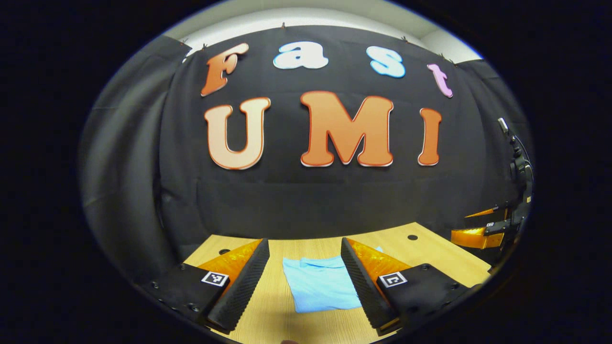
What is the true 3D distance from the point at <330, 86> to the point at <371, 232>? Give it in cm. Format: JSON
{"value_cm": 78.8}
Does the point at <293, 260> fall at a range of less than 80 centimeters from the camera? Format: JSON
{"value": true}
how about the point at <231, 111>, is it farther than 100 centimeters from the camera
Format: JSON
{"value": false}
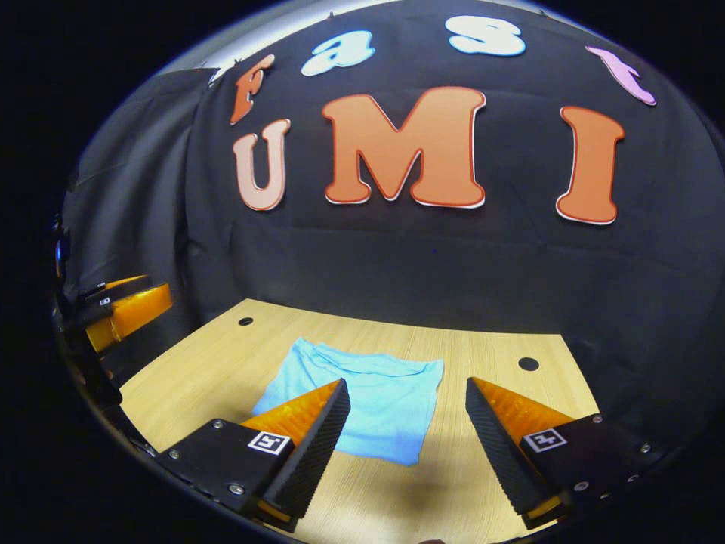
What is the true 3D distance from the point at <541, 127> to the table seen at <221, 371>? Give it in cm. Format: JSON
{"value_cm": 93.1}
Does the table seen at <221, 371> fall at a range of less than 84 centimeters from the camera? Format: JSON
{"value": true}
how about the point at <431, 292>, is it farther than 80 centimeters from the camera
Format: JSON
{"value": false}
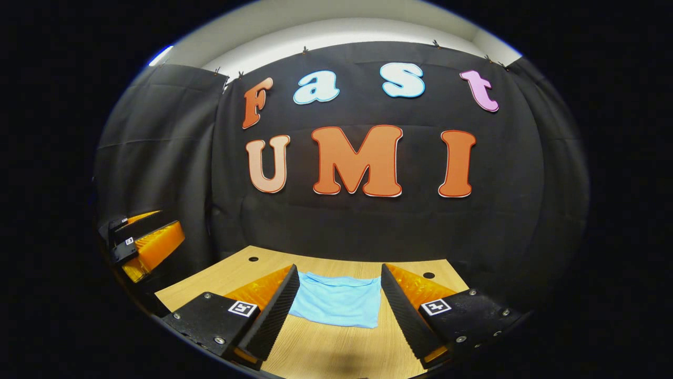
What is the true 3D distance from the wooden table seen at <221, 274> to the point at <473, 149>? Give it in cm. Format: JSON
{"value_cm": 122.8}
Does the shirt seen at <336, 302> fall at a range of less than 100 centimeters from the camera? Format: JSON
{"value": true}
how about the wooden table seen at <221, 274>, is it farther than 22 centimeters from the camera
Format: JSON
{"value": true}
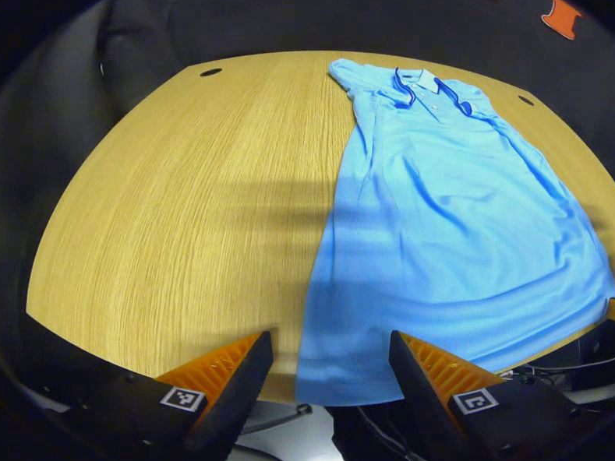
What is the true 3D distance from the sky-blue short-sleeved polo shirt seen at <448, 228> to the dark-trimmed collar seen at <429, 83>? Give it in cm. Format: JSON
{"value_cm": 38.4}
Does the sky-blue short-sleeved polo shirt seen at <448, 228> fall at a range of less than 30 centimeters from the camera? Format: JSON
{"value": true}
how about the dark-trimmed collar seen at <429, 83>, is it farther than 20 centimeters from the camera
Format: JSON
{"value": true}
